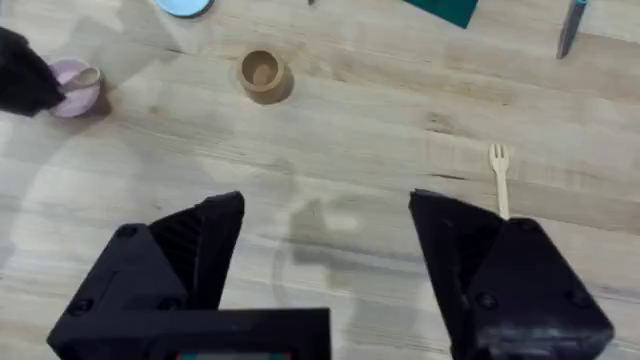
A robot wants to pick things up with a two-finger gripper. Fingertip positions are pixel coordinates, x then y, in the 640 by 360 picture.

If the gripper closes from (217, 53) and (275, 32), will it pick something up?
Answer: No

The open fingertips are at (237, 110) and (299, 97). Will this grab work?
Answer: No

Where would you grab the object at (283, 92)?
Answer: [[233, 87], [295, 69]]

